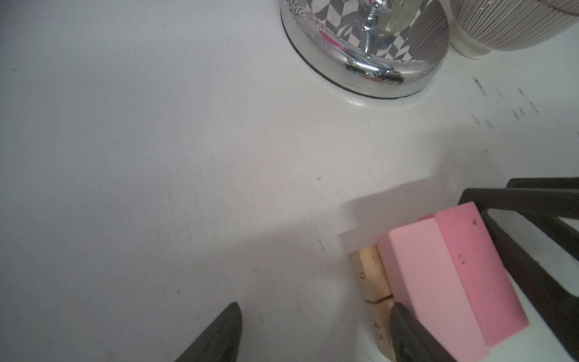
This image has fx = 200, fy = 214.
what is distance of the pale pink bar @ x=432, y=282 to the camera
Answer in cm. The pale pink bar @ x=432, y=282 sits about 9.5 centimetres away.
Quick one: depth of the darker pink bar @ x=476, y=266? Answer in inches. Roughly 4.0 inches from the viewpoint.
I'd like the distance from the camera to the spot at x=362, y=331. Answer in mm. Somewhere near 109 millimetres.
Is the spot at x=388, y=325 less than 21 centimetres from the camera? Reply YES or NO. YES.
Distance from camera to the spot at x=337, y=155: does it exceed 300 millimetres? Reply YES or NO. NO.
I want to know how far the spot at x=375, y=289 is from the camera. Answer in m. It's roughly 0.104 metres from the lens.
